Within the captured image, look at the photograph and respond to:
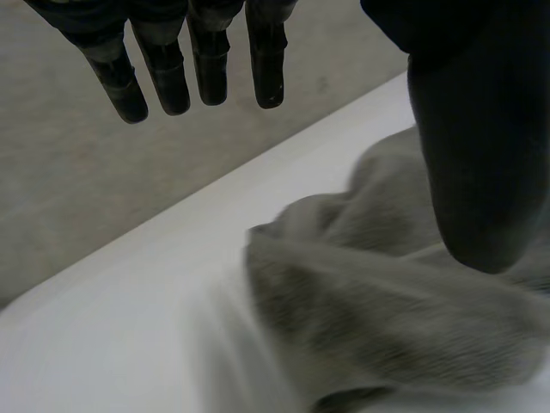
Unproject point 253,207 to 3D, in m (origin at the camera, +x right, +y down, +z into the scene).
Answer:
(-0.033, -0.002, 0.507)

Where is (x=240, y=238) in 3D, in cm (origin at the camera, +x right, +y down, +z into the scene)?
(-4.6, 3.8, 43.8)

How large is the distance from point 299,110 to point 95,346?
598mm

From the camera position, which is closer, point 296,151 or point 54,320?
point 54,320

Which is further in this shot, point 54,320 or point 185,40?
point 185,40

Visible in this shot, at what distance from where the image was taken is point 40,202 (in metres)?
0.596

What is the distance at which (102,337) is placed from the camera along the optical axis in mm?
365

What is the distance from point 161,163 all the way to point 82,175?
0.141m

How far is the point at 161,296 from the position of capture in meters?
0.394

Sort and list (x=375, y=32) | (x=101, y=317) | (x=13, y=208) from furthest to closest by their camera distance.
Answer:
(x=375, y=32) → (x=13, y=208) → (x=101, y=317)

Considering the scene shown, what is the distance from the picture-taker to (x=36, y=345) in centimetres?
40.9

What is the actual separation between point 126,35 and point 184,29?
0.103 m

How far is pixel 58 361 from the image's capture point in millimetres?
356

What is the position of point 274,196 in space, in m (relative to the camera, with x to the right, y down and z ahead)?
(-0.002, -0.019, 0.511)

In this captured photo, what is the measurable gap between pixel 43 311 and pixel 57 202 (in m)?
0.204

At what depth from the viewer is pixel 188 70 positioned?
0.644 meters

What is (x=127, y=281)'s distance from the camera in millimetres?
463

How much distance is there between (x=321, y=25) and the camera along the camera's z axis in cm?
73.3

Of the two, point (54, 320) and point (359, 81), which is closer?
point (54, 320)

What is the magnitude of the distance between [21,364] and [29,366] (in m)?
0.025

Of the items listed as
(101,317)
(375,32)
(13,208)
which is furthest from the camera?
(375,32)

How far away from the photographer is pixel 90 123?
59.9cm

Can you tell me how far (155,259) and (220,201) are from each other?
15.4cm
